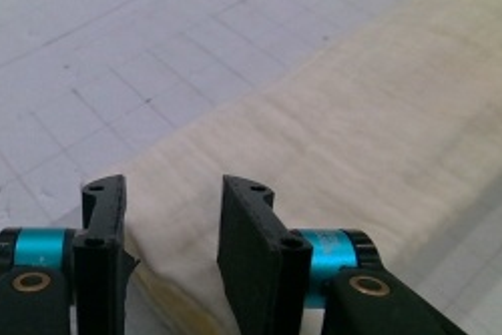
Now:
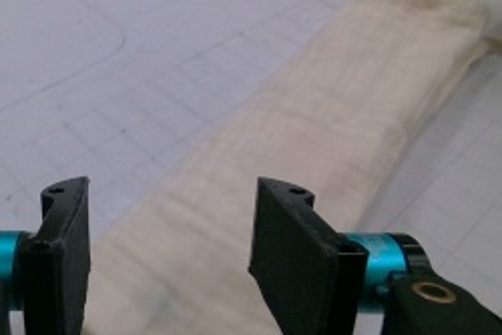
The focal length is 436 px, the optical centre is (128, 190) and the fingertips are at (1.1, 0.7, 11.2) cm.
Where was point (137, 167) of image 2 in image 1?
[166, 149]
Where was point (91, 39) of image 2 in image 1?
out of view
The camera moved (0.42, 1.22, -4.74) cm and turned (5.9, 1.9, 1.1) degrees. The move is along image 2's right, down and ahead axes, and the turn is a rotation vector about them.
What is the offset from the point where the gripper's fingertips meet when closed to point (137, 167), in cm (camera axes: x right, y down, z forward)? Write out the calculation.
Match in image 1: (166, 149)
Lens distortion: small
Without the rotation = (166, 149) rotated by (-5.9, -1.9, -1.1) degrees = (151, 193)
Disparity in y = 193 - 167 = 26 px
Pixels from centre = 193 - 190 = 3 px
Depth = (focal length * move down - pixels from centre * move ahead) / disparity = (436 * 1.22 - 3 * (-4.74)) / 26 = (531.92 - (-14.22)) / 26 = 546.14 / 26 = 21.0 cm
Right of the camera = (x - centre x) * depth / focal length = (137 - 128) * 21.0 / 436 = 0.4 cm
Down from the camera = (y - centre y) * depth / focal length = (167 - 190) * 21.0 / 436 = -1.1 cm
From the fingertips = (right, down, depth) - fingertips = (0.4, -1.1, 21.0) - (1.1, 0.7, 11.2) = (-0.7, -1.8, 9.8) cm
Between the fingers? no
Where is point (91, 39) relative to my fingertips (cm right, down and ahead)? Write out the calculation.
Match in image 1: out of view, so can't triangulate
Estimated depth ~ 27.8 cm
Right of the camera = (x - centre x) * depth / focal length = (91 - 128) * 27.8 / 436 = -2.4 cm
Down from the camera = (y - centre y) * depth / focal length = (39 - 190) * 27.8 / 436 = -9.6 cm
From the fingertips = (right, down, depth) - fingertips = (-2.4, -9.6, 27.8) - (1.1, 0.7, 11.2) = (-3.5, -10.3, 16.6) cm
Between the fingers? no
